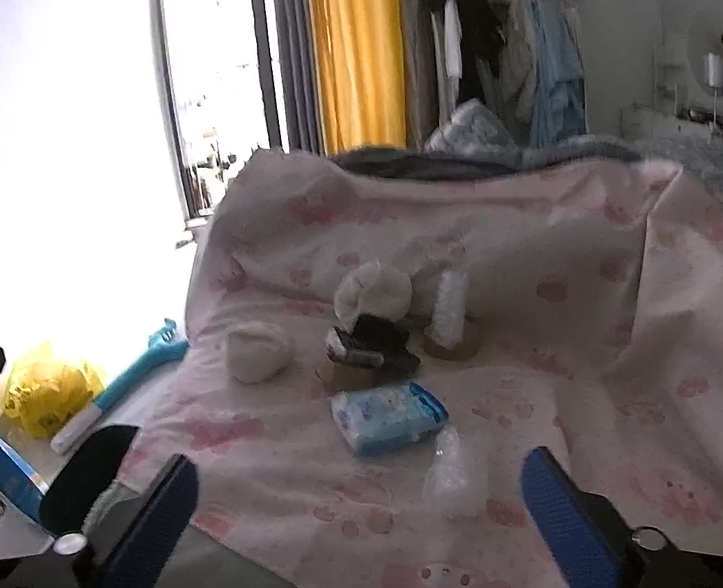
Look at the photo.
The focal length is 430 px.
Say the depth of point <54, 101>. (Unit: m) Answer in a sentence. Relative to the camera, point <54, 101> sits at a depth of 1.163 m.
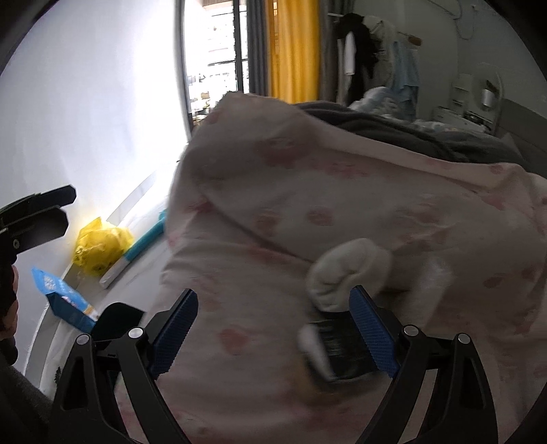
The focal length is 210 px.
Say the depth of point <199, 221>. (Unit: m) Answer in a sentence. Relative to the camera, point <199, 221> sits at a depth of 0.326 m.
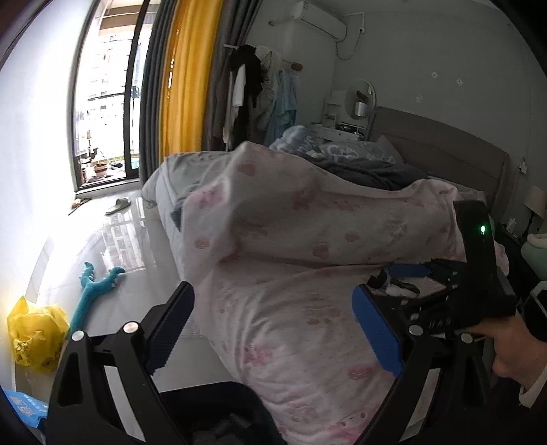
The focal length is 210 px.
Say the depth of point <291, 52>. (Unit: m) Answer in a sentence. Relative to the camera, point <291, 52> sits at a depth of 1.780 m.
